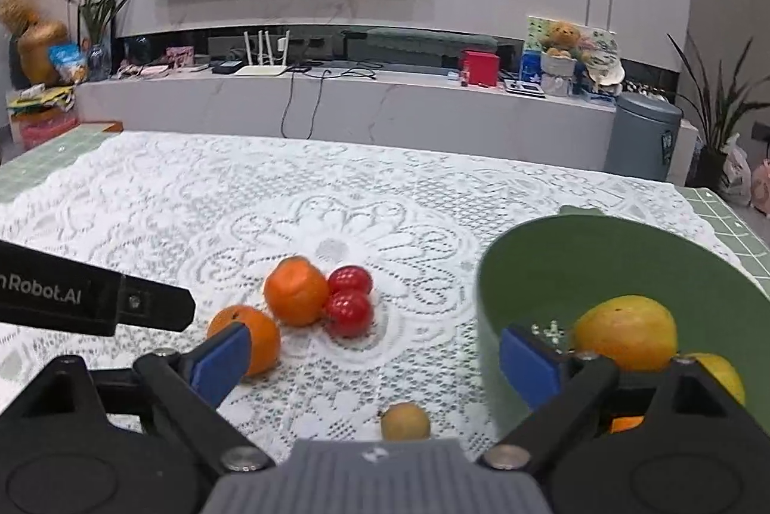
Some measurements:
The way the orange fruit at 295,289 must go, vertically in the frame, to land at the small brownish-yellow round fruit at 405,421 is down.
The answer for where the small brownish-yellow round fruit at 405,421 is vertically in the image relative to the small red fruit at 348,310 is down.
